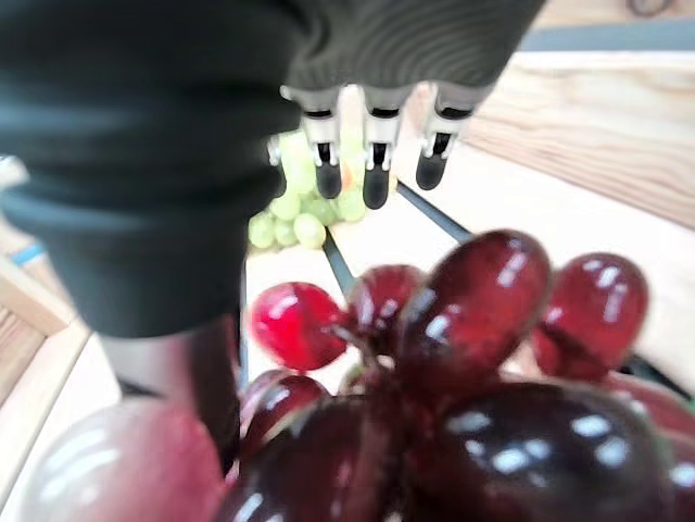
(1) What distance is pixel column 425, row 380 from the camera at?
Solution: 7.4 cm.
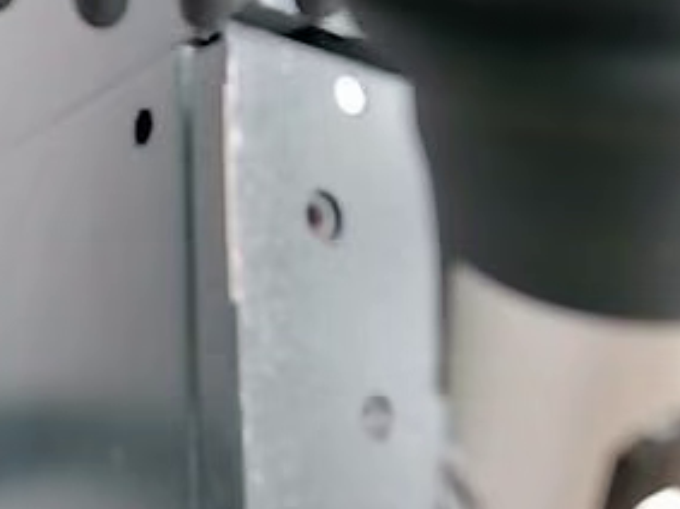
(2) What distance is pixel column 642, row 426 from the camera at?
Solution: 8.1 cm.
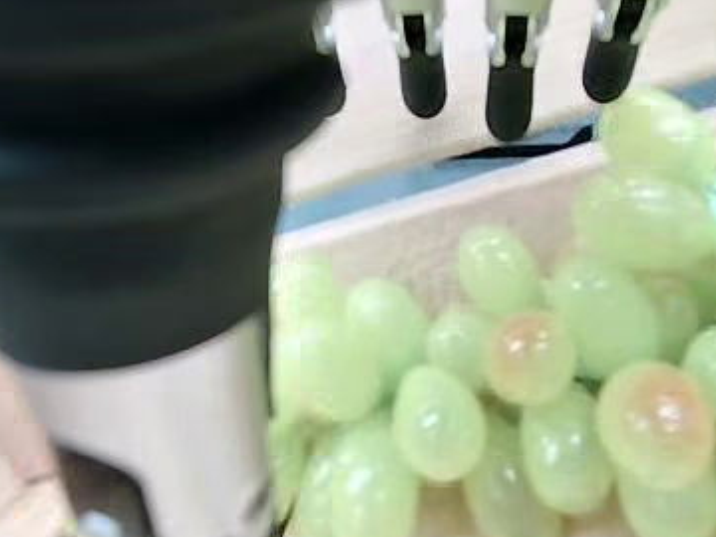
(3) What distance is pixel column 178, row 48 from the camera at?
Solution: 4.8 cm.
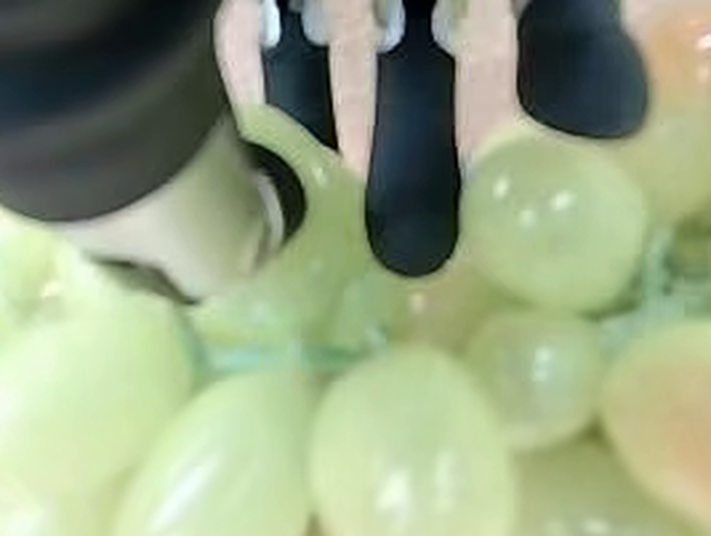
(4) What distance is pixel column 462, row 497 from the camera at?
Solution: 10.3 cm.
